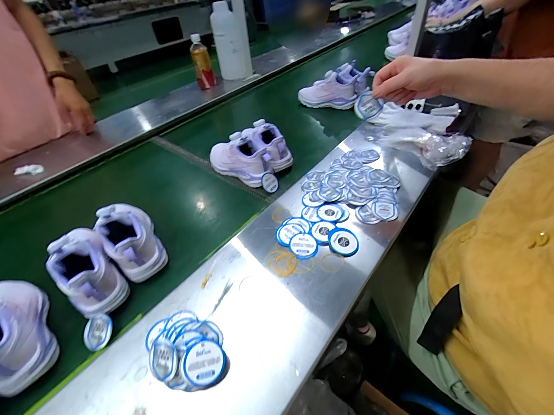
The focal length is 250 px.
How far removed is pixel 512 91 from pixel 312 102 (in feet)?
1.993

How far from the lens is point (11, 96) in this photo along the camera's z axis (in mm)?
673

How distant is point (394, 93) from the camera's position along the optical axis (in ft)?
1.442

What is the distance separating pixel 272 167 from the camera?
0.629 meters

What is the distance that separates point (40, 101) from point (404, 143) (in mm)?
1023

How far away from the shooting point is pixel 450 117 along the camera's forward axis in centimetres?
65.0

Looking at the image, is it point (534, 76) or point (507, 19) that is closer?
point (534, 76)

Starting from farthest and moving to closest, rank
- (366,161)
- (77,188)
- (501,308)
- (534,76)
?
(77,188)
(366,161)
(534,76)
(501,308)

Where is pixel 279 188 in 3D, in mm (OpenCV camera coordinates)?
(5, -47, 604)

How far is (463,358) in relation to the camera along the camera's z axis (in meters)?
0.366

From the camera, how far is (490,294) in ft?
0.785

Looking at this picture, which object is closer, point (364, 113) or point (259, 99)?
point (364, 113)

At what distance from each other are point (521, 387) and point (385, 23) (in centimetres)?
237.2

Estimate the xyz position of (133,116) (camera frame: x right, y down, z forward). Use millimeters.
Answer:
(-550, -350, 960)

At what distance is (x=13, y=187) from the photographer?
0.674m

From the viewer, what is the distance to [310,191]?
53.4 cm

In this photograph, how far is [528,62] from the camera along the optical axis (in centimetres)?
36.3

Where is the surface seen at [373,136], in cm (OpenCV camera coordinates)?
(25.7, -19.0, 66.5)

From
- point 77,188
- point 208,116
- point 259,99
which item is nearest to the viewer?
point 77,188

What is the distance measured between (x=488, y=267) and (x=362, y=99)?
1.089 ft

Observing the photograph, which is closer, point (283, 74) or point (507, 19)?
point (507, 19)

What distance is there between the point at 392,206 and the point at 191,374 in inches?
16.42

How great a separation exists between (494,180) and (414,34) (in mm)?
1173
